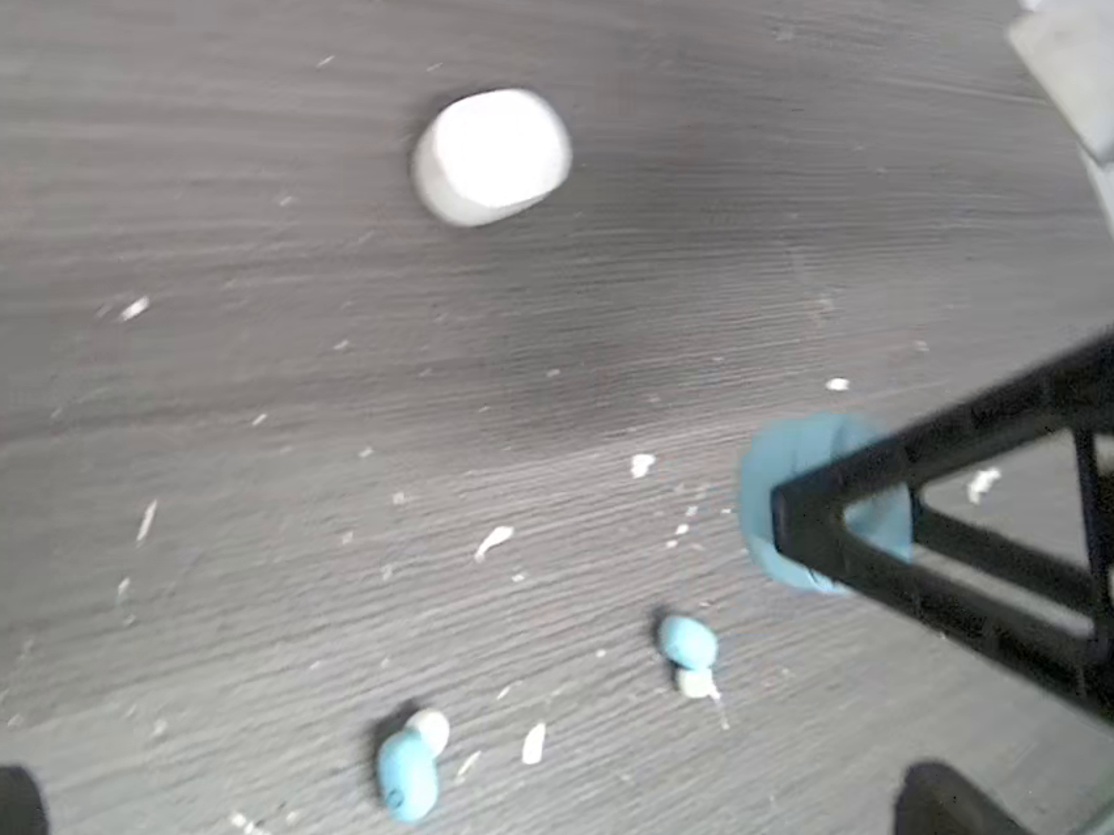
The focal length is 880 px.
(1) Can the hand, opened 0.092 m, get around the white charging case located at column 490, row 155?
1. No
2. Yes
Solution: 2.
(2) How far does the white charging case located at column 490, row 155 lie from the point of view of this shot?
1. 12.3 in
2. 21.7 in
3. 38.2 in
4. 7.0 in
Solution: 1.
